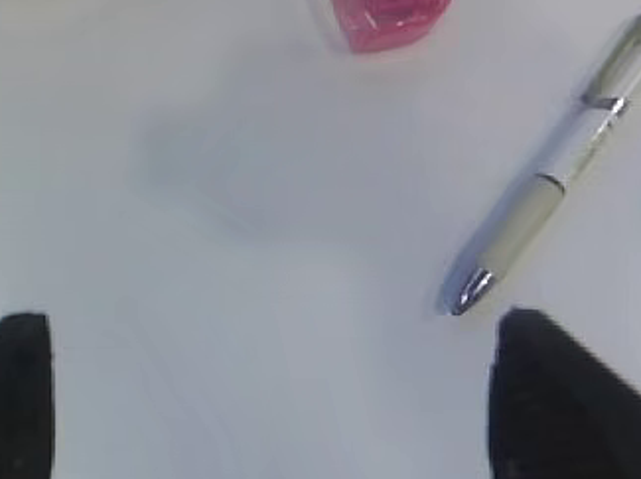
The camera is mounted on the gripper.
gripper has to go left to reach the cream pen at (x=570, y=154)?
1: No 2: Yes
1
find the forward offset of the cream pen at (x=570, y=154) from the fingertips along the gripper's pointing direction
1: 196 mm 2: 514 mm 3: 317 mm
1
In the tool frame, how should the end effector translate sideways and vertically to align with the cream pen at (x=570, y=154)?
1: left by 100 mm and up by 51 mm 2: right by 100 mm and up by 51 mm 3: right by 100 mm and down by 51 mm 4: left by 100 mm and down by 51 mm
3
